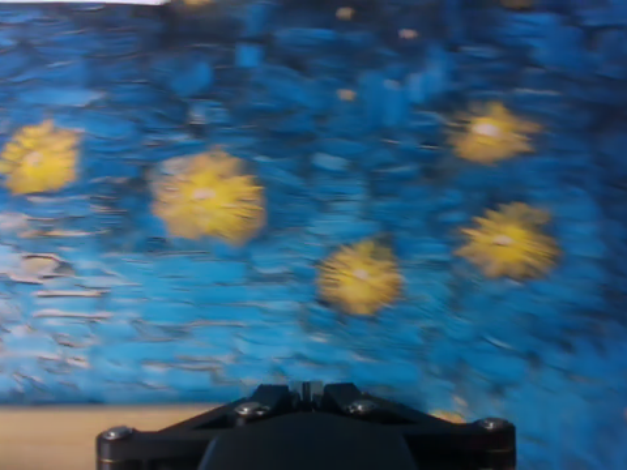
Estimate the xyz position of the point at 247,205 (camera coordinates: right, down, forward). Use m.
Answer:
(-0.041, -0.018, 0.362)

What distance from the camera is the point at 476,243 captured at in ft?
1.204

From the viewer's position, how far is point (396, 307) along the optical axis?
36.8 centimetres

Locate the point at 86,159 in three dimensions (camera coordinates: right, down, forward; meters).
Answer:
(-0.137, -0.045, 0.358)

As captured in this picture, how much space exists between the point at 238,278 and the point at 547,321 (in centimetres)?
19.5

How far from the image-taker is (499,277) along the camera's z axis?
368 mm

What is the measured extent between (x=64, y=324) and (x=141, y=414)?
0.072 metres

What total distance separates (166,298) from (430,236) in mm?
167

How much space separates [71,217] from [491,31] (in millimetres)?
280

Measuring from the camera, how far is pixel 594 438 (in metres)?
0.375

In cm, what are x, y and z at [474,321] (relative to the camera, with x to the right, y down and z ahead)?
(10.1, 5.4, 36.9)

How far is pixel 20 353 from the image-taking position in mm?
362

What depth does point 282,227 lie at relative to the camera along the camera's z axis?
36.3 centimetres

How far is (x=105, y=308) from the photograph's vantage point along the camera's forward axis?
362 millimetres

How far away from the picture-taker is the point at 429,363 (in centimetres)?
37.0

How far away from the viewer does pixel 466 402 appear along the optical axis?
14.64 inches

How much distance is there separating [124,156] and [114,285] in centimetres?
7.9

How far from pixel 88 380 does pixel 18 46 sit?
0.205m
